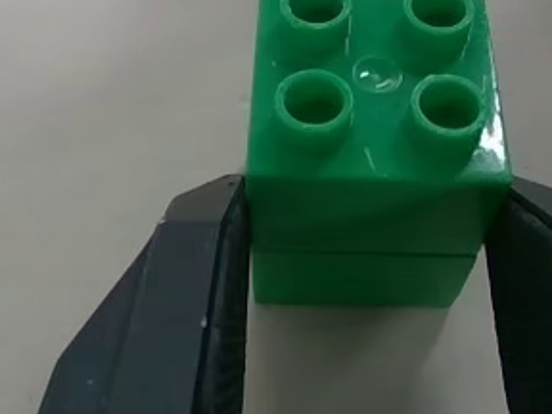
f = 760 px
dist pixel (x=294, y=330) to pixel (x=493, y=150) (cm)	5
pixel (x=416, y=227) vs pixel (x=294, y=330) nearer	pixel (x=416, y=227)
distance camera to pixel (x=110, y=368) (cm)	6
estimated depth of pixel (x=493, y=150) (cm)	8
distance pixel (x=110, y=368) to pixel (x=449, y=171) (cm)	4
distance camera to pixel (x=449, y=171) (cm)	8
